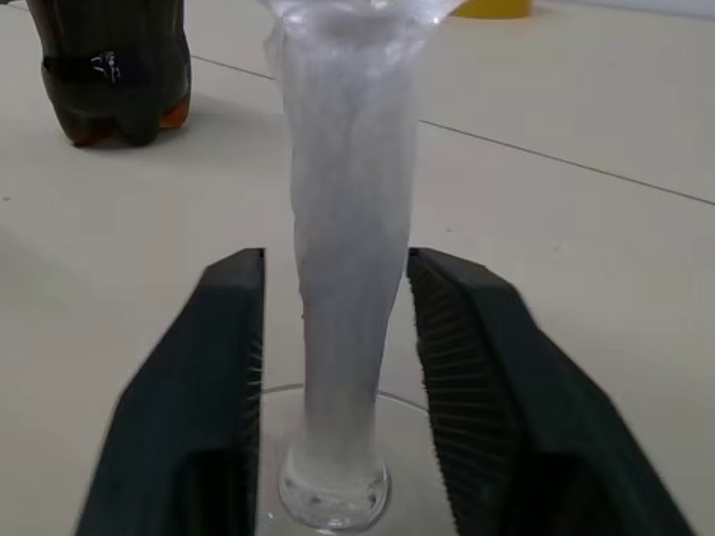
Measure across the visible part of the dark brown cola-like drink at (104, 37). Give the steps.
Real size ≈ 5.7 cm
Edge pixels: (43, 44), (181, 29)
Apparent size = √((181 - 43)² + (44 - 29)²) = 139 px
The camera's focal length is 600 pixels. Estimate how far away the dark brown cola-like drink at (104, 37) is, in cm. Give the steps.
Depth = focal length · real size / apparent size = 600 · 5.7 / 139 = 24.6 cm
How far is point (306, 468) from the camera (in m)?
0.101
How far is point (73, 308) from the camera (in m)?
0.166
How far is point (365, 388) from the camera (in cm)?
9.0
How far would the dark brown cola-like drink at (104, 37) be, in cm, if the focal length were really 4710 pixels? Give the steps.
Depth = focal length · real size / apparent size = 4710 · 5.7 / 139 = 193.1 cm
